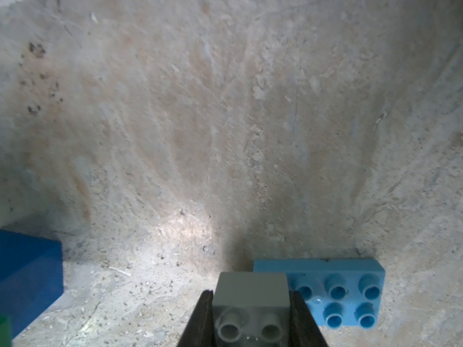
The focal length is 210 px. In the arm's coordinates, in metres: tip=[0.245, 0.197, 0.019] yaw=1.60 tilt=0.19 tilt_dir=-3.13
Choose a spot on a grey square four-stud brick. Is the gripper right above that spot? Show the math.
Grey square four-stud brick: pixel (251, 309)
Where the gripper would land: (254, 302)
Offset right in the image ≈ -0.002 m
Offset up in the image ≈ 0.009 m, after correcting for the viewing angle (in raw pixels, the point is below the landing spot)
Image right, in the arm's axes = (cos(yaw), sin(yaw)) = (cos(1.60), sin(1.60)) = (-0.029, 1.000)
Image up, in the arm's axes = (-sin(yaw), cos(yaw)) = (-1.000, -0.029)
Move = offset right × image right + offset up × image up = -0.002 × (-0.029, 1.000) + 0.009 × (-1.000, -0.029) = (-0.009, -0.002) m
Goal = tip + move = (0.245, 0.197) + (-0.009, -0.002) = (0.236, 0.195) m
Distance to move = √((-0.009)² + (-0.002)²) = 0.009 m
Lined up (within 0.02 m)? 0.009 < 0.02, so yes
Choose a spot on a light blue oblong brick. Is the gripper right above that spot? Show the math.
Light blue oblong brick: pixel (334, 296)
Where the gripper would land: (254, 302)
Offset right in the image ≈ 0.038 m
Offset up in the image ≈ -0.001 m
Image right, in the arm's axes = (cos(yaw), sin(yaw)) = (cos(1.60), sin(1.60)) = (-0.029, 1.000)
Image up, in the arm's axes = (-sin(yaw), cos(yaw)) = (-1.000, -0.029)
Move = offset right × image right + offset up × image up = 0.038 × (-0.029, 1.000) + (-0.001) × (-1.000, -0.029) = (0.000, 0.038) m
Goal = tip + move = (0.245, 0.197) + (0.000, 0.038) = (0.245, 0.235) m
Distance to move = √(0.000² + 0.038²) = 0.038 m
Lined up (within 0.02 m)? 0.038 ≥ 0.02, so no
